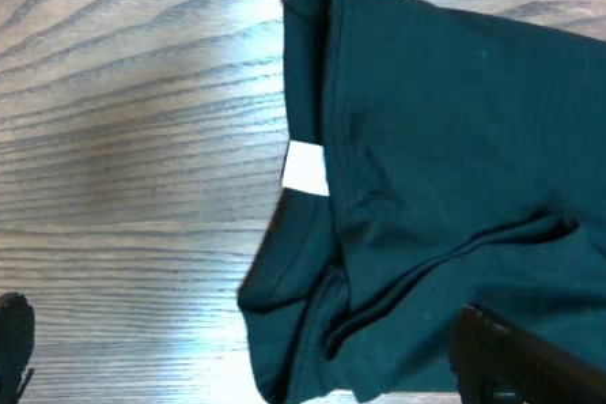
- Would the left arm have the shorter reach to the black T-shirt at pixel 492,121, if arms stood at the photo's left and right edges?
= no
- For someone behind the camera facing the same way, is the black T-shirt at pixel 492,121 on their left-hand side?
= no
